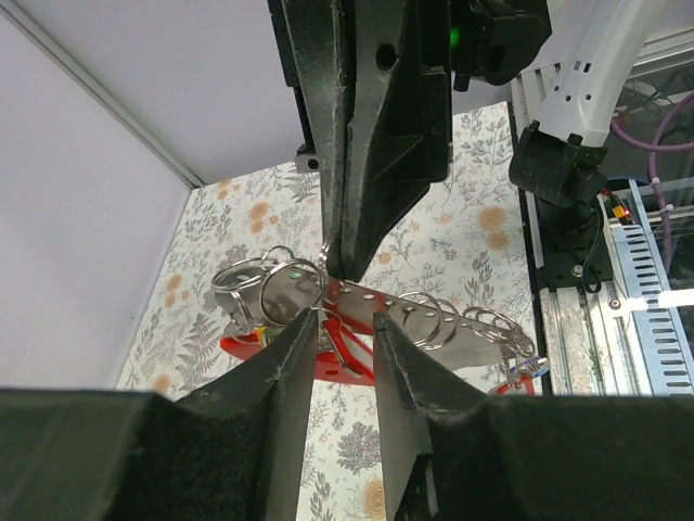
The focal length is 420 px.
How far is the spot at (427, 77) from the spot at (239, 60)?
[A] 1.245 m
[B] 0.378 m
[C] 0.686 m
[C] 0.686 m

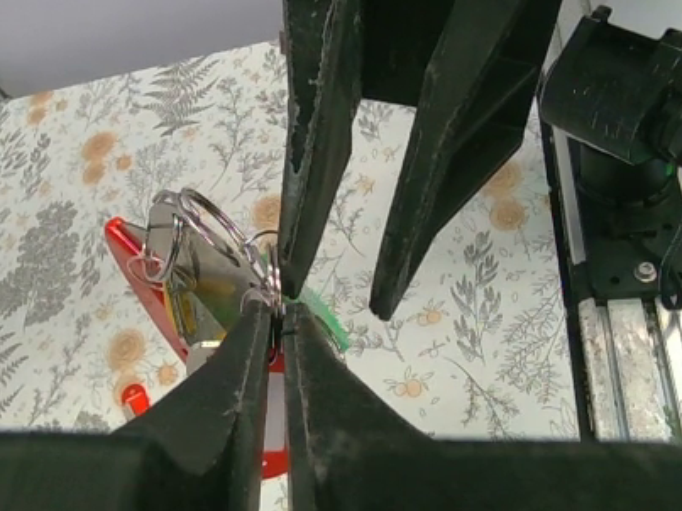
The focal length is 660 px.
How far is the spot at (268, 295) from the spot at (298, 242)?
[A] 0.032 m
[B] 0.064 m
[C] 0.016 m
[C] 0.016 m

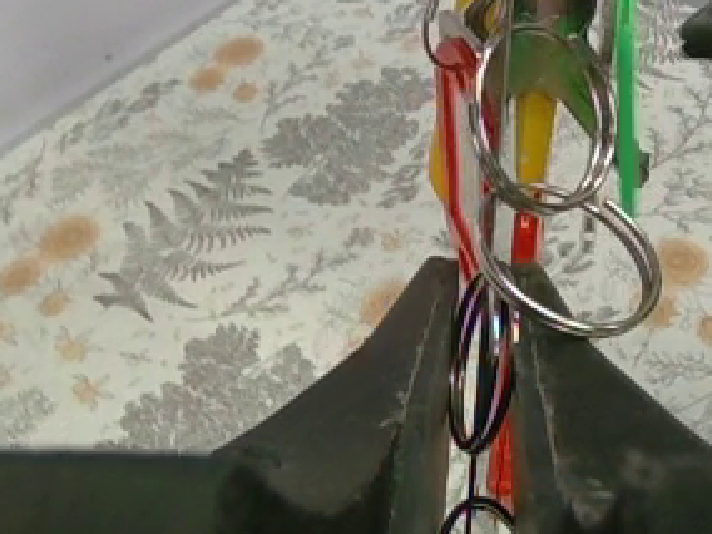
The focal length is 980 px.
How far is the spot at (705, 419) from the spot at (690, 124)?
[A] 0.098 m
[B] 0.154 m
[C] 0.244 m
[C] 0.244 m

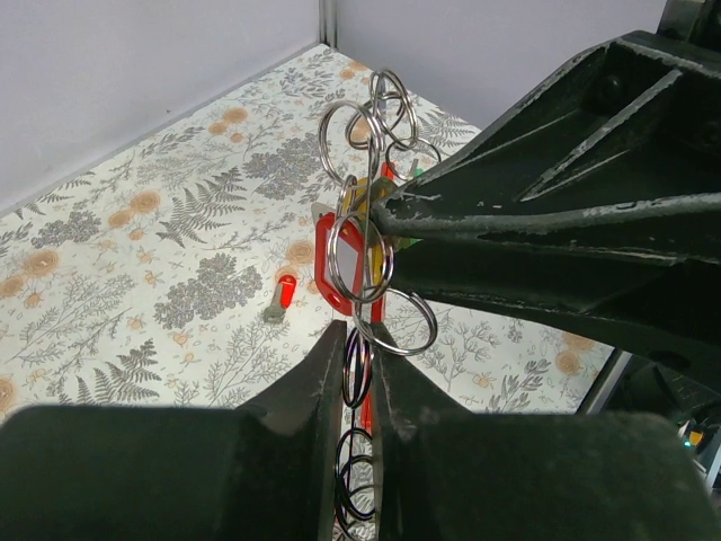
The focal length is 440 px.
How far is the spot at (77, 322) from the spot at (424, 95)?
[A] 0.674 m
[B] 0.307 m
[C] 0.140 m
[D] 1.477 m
[A] 0.674 m

